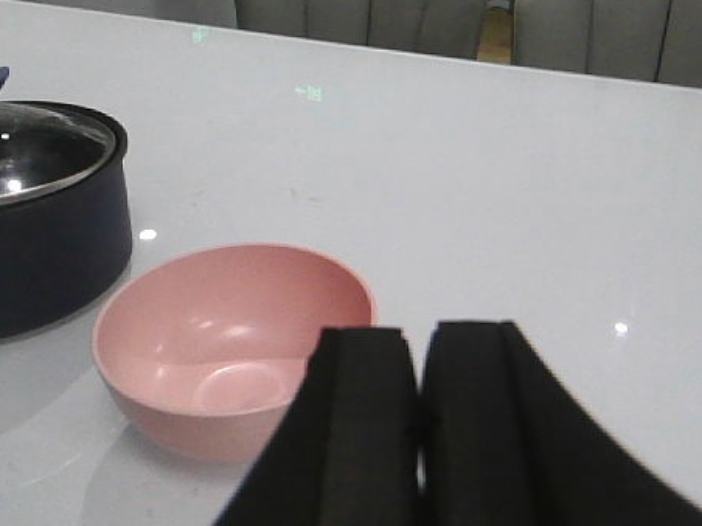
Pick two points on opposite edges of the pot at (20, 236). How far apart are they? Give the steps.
Physical size ≈ 14.6 cm
Edge pixels: (20, 103), (20, 332)
Size in the image = 332 − 103 = 229 px
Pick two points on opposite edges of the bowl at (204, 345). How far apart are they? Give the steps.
Physical size ≈ 12.9 cm
Edge pixels: (137, 429), (295, 247)
Size in the image = √((295 − 137)² + (429 − 247)²) = 241 px
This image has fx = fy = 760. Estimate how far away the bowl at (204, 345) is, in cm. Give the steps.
Distance from the camera = focal length × physical size ÷ size in the image = 760 × 12.9 ÷ 241 = 40.7 cm
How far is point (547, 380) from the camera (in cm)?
9.6
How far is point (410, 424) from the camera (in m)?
0.091
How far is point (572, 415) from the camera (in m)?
0.089
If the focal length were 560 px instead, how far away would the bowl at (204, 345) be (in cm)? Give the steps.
Distance from the camera = focal length × physical size ÷ size in the image = 560 × 12.9 ÷ 241 = 30.0 cm
